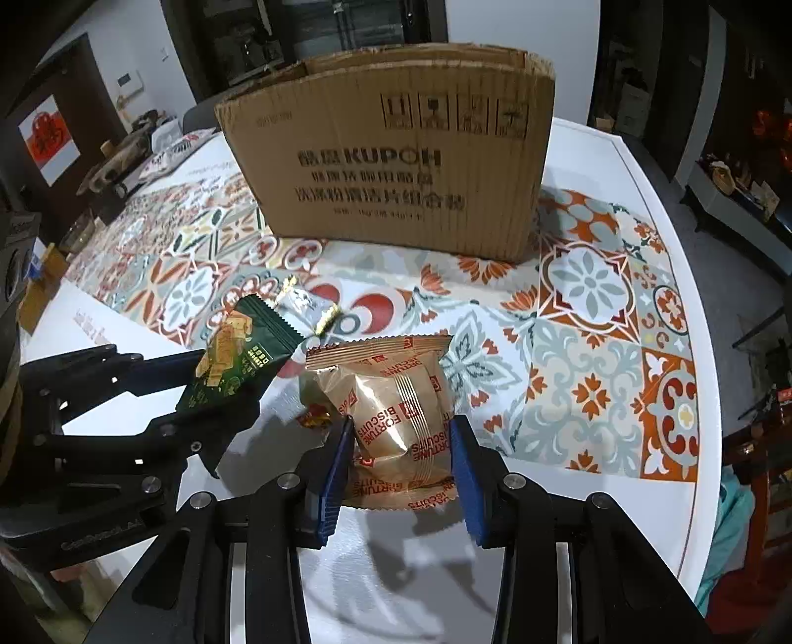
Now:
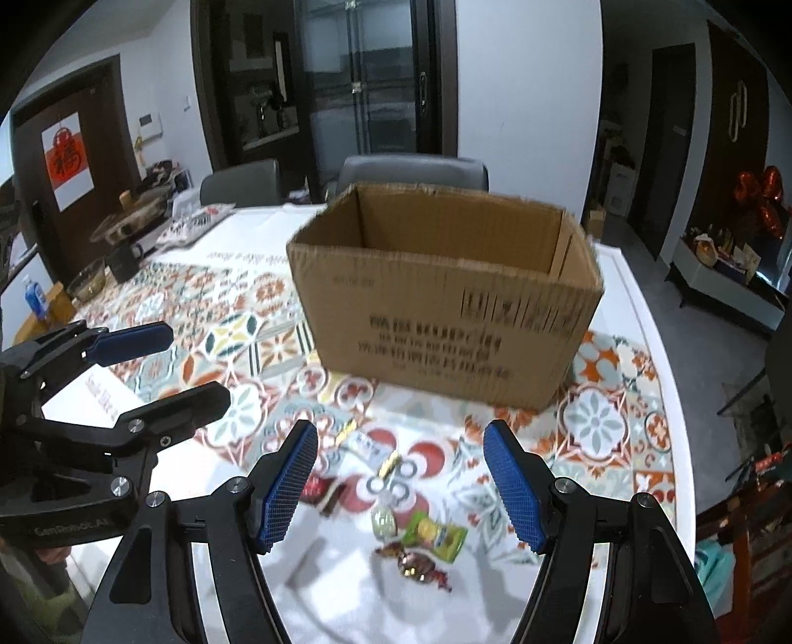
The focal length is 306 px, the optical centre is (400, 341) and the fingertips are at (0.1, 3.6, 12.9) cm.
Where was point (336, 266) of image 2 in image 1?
[256, 108]
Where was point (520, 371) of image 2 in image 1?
[475, 197]
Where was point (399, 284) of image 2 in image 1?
[315, 107]
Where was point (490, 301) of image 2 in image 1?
[412, 102]
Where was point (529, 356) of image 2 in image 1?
[481, 173]
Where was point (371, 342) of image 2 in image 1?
[307, 187]
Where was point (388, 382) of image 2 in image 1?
[338, 239]
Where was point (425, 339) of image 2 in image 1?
[358, 169]
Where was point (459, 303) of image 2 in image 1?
[380, 113]
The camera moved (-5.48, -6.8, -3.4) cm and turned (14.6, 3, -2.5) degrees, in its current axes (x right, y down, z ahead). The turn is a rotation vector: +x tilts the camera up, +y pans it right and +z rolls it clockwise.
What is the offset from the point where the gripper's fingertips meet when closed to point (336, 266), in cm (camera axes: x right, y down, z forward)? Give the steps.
In image 1: (256, 108)
Lens distortion: too large to triangulate
Estimated depth ≈ 21.0 cm
Right of the camera ≈ -4.6 cm
Down from the camera ≈ -5.3 cm
From the fingertips = (right, down, depth) − fingertips = (-4.6, -5.3, 21.0) − (0.1, 3.6, 12.9) = (-4.7, -8.9, 8.1) cm
Would closing now pinch that exact spot? no
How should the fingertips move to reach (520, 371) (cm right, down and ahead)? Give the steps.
In image 1: (475, 197)
Lens distortion: too large to triangulate
Estimated depth ≈ 23.4 cm
Right of the camera ≈ 9.7 cm
Down from the camera ≈ 2.5 cm
From the fingertips = (right, down, depth) − fingertips = (9.7, 2.5, 23.4) − (0.1, 3.6, 12.9) = (9.6, -1.1, 10.5) cm
Would closing now pinch that exact spot? no
